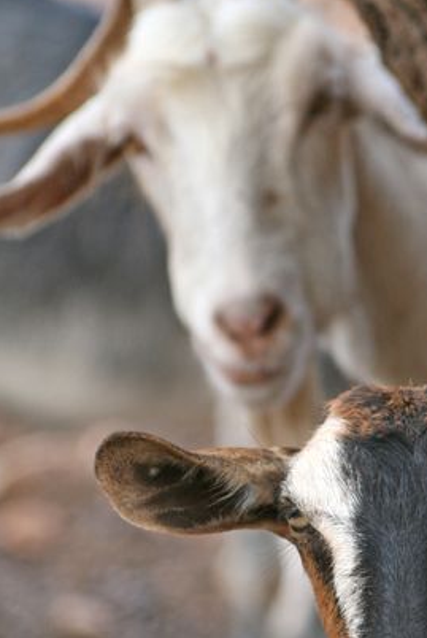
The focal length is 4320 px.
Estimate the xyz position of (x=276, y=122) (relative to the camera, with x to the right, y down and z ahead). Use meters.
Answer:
(0.13, -0.39, 8.70)

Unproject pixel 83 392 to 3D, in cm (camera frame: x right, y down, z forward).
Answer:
(-42, 24, 1382)

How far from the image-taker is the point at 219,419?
13.0 meters

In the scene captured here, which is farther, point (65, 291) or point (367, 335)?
point (65, 291)

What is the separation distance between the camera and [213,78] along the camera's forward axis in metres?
8.75

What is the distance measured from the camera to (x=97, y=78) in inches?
369

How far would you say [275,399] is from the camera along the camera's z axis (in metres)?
8.71

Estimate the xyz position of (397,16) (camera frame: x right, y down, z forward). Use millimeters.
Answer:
(326, -535, 7651)

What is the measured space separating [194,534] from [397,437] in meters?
0.53

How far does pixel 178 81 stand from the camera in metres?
8.76

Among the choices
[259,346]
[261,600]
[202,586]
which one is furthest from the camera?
[202,586]

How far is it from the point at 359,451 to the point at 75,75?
12.3 feet

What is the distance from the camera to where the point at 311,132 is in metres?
8.83

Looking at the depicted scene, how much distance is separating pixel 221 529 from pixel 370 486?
396mm

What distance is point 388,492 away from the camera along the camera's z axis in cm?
558

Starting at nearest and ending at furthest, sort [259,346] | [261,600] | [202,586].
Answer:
[259,346], [261,600], [202,586]

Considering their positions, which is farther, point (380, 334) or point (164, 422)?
point (164, 422)

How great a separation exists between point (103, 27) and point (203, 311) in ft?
2.95

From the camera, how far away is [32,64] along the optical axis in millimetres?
13990

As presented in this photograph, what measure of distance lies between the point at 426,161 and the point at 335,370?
1288 millimetres

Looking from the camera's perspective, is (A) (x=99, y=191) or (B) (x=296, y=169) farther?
(A) (x=99, y=191)

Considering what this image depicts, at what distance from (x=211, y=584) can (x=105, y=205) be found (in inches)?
108

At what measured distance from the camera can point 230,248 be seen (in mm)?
8532
